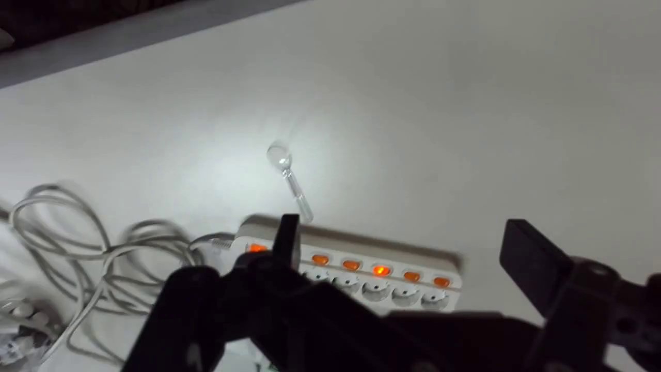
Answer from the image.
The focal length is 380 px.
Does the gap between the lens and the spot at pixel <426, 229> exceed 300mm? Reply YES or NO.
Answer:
YES
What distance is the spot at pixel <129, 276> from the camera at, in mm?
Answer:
It's roughly 546mm from the lens.
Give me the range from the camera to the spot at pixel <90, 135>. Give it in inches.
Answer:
The depth is 18.2in.
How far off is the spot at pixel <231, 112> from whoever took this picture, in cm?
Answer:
Close to 45.3cm.
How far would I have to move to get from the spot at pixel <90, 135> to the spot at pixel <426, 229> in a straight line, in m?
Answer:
Roughly 0.446m.
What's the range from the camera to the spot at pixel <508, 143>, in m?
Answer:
Close to 0.471m.
